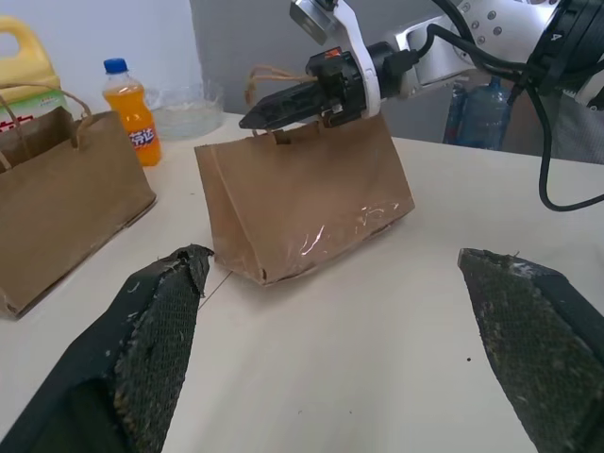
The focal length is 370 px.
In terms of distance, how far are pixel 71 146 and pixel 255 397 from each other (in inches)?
12.21

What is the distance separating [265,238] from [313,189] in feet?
0.228

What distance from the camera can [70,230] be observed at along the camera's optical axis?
39.4 cm

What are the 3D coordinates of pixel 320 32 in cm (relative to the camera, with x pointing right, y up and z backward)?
(1.4, 15.9, -29.7)

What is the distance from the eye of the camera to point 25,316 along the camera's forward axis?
0.362 m

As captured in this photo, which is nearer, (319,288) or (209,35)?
(319,288)

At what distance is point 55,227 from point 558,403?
43.3 cm

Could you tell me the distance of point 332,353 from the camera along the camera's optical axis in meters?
0.310

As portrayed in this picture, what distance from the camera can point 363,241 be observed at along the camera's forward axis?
16.77 inches

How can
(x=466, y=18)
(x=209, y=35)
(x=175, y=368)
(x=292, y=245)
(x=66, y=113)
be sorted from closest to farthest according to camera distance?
(x=175, y=368) < (x=466, y=18) < (x=292, y=245) < (x=66, y=113) < (x=209, y=35)

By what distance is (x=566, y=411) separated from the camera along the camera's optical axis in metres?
0.063

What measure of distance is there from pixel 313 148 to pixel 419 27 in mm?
134

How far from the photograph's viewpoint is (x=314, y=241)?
35.7 centimetres

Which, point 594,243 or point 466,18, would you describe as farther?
point 594,243

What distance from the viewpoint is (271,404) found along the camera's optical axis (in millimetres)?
276

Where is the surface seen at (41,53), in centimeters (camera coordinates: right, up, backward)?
(-31.4, 21.3, -43.9)

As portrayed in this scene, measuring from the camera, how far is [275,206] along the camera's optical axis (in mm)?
337

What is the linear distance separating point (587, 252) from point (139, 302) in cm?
45.7

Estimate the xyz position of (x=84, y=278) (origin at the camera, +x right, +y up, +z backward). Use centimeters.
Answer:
(-23.7, -5.4, -40.1)

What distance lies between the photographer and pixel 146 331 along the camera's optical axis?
0.216 ft

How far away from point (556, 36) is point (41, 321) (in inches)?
19.39

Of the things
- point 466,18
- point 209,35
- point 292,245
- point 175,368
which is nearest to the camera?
point 175,368

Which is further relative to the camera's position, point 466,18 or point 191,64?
point 191,64
